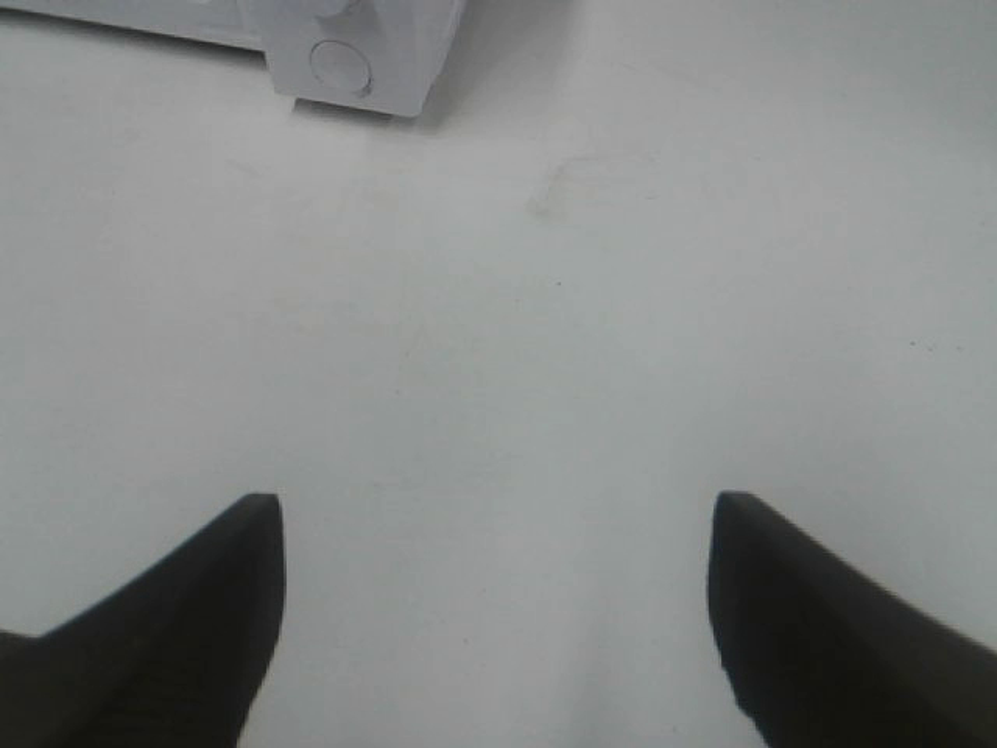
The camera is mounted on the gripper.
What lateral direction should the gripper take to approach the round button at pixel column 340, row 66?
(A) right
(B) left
B
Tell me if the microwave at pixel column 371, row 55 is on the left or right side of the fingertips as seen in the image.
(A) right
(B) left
B
